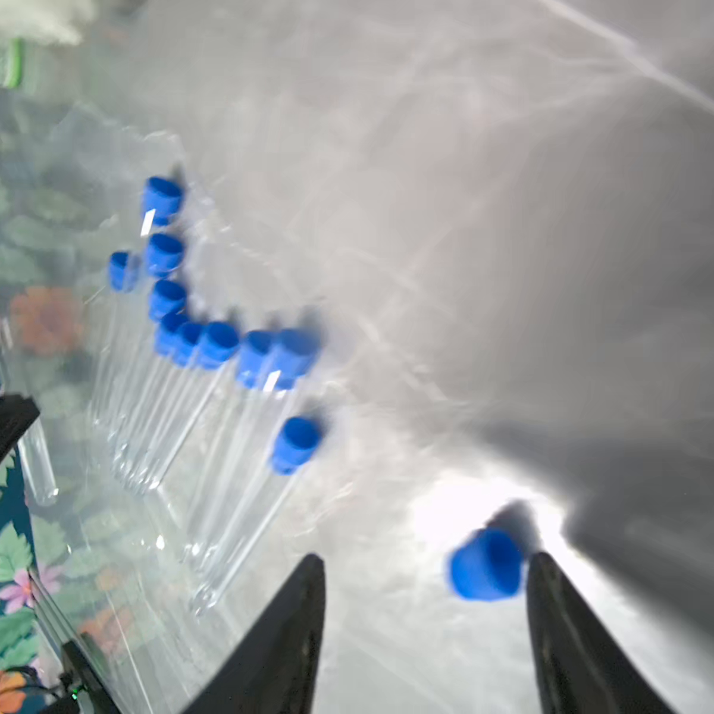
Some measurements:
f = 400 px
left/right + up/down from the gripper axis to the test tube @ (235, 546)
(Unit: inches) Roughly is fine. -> 4 to the left, 4 down
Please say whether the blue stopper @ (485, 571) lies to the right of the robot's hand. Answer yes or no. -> Yes
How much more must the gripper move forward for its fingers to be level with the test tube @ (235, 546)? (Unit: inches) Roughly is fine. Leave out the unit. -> 3
